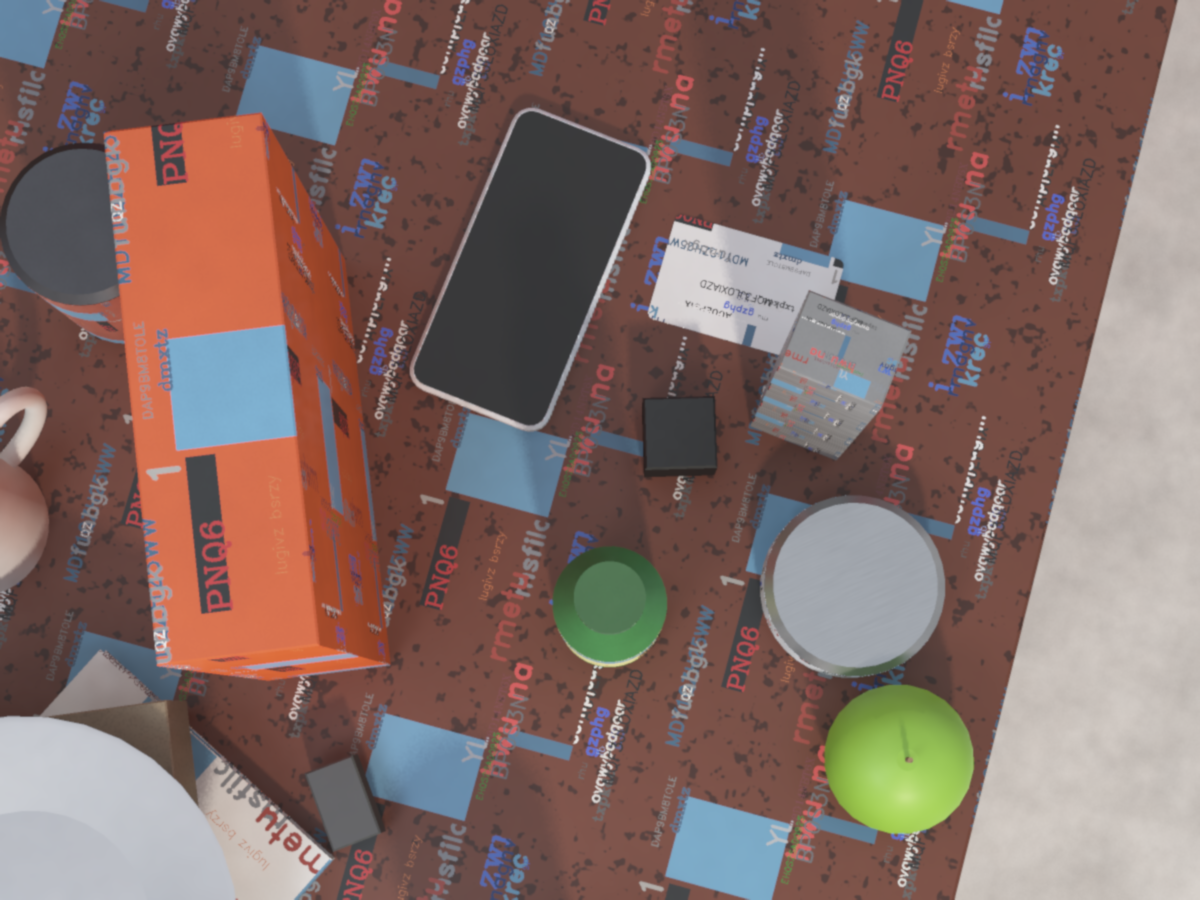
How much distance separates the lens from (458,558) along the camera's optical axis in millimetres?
1092

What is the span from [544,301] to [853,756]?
26.5 centimetres

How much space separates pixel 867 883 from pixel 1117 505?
2.741 ft

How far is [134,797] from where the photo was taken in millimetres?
1001

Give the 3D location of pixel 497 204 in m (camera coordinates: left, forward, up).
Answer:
(0.050, 1.105, 0.120)

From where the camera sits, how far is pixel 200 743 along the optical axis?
1.07 metres

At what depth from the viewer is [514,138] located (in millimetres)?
1109

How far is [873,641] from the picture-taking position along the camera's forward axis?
3.449 feet

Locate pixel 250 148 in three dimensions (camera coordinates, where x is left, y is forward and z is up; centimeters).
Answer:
(13.0, 84.1, 11.2)

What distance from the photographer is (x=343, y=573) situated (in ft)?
3.04

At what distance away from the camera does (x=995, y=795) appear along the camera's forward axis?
181.0 centimetres

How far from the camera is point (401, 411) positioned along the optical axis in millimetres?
1101

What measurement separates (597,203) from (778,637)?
229mm

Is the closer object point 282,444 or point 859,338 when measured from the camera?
point 282,444

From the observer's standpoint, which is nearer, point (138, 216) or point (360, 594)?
point (138, 216)

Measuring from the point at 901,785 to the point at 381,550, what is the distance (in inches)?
10.76
